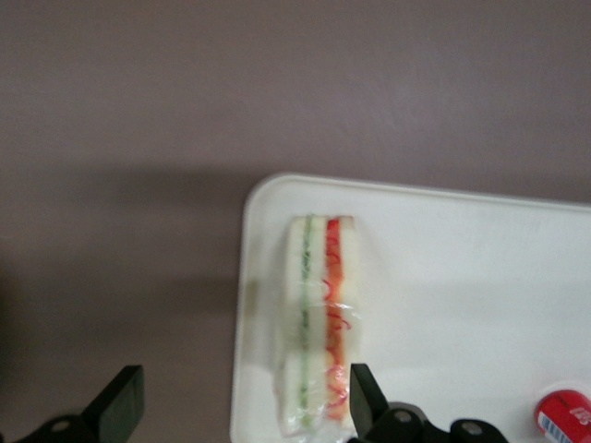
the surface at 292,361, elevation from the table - 73 mm
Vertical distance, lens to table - 275 mm
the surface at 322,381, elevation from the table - 83 mm
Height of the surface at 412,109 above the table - 0 mm
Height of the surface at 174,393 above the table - 0 mm
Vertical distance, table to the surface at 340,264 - 39 mm
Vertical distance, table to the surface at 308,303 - 58 mm
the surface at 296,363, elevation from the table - 75 mm
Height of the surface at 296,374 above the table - 78 mm
